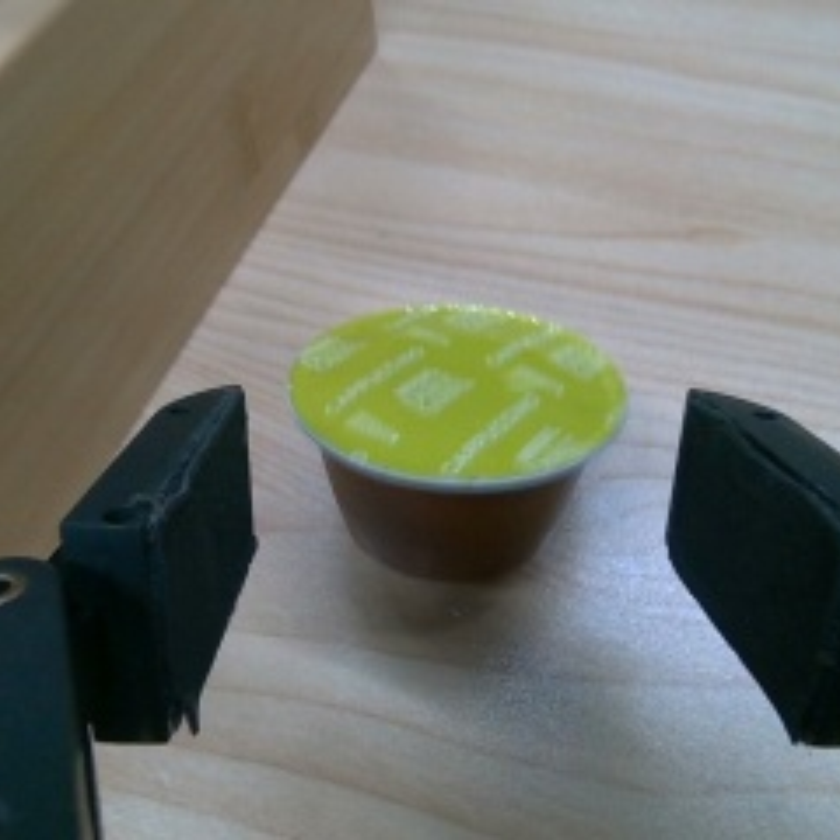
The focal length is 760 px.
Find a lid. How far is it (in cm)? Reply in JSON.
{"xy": [460, 397], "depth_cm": 9.0}
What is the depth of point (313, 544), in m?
0.14
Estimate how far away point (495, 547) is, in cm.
10.6
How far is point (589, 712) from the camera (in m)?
0.13
